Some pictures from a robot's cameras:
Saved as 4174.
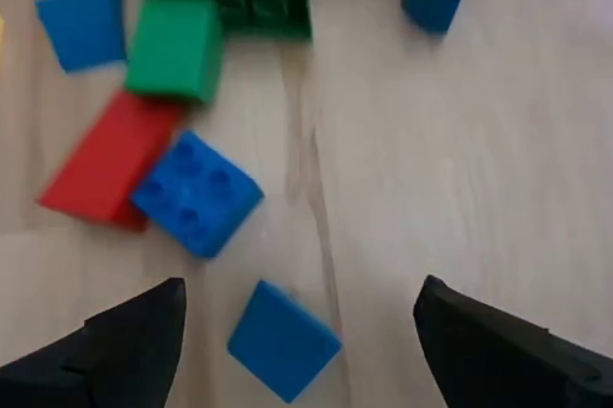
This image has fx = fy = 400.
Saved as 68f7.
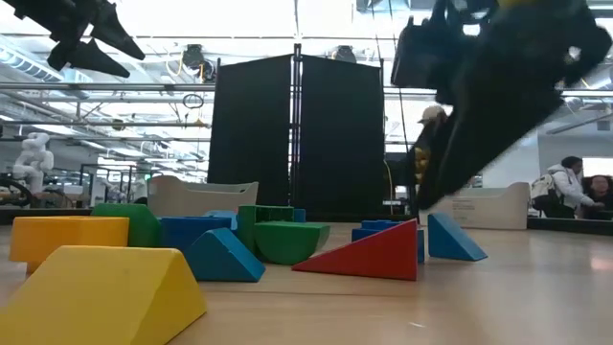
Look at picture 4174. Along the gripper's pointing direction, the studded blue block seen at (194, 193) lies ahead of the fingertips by 4 centimetres.
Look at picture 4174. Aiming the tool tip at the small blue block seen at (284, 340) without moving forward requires 0 centimetres left and 3 centimetres down.
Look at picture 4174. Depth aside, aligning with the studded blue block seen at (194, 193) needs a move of 4 centimetres left and 2 centimetres up.
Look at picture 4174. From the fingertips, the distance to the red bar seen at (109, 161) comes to 9 centimetres.
